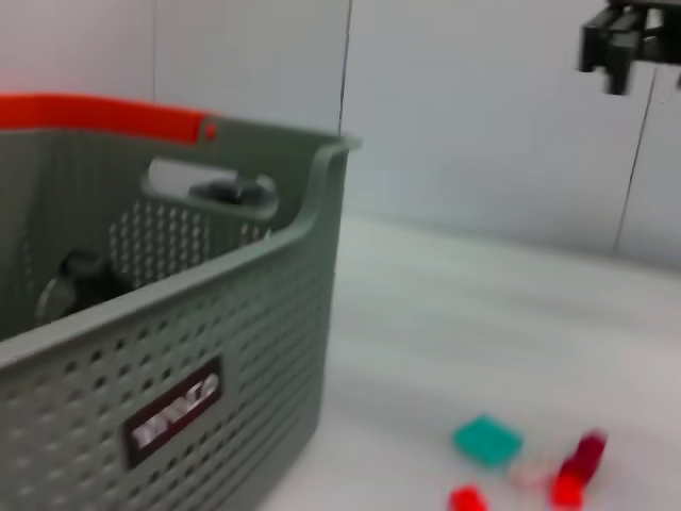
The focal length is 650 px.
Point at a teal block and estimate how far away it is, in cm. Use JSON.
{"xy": [485, 441], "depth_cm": 41.1}
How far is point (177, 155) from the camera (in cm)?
45.0
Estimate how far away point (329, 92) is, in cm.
85.6
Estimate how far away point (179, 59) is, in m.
0.91
